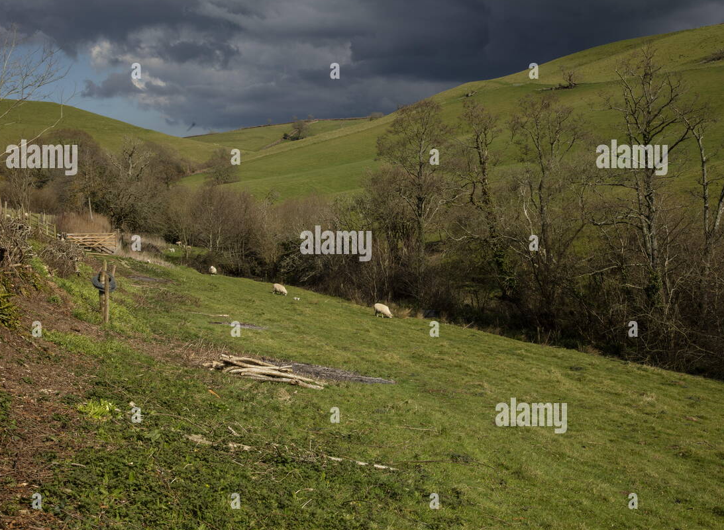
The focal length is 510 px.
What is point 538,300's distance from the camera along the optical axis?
3904cm

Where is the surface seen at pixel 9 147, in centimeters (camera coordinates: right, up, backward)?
(-2593, 868, -3662)

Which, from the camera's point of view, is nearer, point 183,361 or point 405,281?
point 183,361

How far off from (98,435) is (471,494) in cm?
712

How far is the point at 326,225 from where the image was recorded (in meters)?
53.3

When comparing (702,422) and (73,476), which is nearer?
(73,476)

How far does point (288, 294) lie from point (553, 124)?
79.6ft

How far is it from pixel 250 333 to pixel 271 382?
7010 mm

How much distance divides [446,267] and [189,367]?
32583 millimetres

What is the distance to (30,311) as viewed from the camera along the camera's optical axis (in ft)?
43.3

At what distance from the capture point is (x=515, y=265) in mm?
42014

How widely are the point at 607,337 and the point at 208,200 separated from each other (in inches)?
1867

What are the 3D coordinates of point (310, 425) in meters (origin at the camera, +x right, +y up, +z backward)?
(-1.28, -3.97, -12.54)

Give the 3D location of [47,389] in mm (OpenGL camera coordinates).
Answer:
(-6003, -2374, -9449)

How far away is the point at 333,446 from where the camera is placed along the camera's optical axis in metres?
11.4

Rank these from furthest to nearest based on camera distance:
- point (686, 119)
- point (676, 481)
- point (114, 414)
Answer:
point (686, 119) > point (676, 481) > point (114, 414)

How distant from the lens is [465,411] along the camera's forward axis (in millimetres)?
17036

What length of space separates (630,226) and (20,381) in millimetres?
36189

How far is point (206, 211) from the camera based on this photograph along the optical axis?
61.1 metres

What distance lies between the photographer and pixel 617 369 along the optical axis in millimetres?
27218

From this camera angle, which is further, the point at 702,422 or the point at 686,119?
the point at 686,119

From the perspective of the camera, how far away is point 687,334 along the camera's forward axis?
3100 centimetres

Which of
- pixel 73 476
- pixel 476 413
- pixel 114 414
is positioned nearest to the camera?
pixel 73 476
